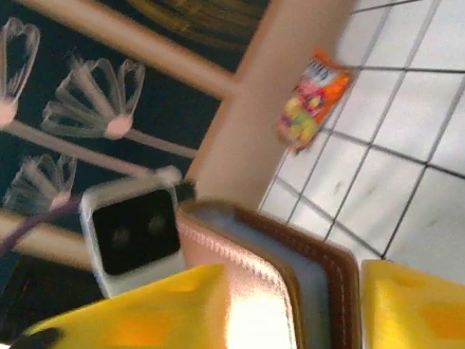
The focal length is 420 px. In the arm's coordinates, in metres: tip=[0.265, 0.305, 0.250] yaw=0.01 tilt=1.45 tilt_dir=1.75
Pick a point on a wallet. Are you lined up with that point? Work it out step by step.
Wallet: at (316, 285)
Spot straight below the gripper: (297, 285)
Offset right in the picture ~ 0.001 m
Offset up in the picture ~ 0.002 m
Picture right, in the arm's axes = (cos(yaw), sin(yaw)) = (cos(0.01), sin(0.01)) = (1.000, 0.010)
Picture up, in the arm's axes = (-sin(yaw), cos(yaw)) = (-0.010, 1.000)
Move = offset right * picture right + offset up * picture up = 0.001 * (1.000, 0.010) + 0.002 * (-0.010, 1.000) = (0.001, 0.002) m
Goal = tip + move = (0.265, 0.305) + (0.001, 0.002) = (0.266, 0.307) m
Distance to move = sqrt(0.001**2 + 0.002**2) = 0.002 m
Lined up (within 0.02 m)? 0.002 < 0.02, so yes
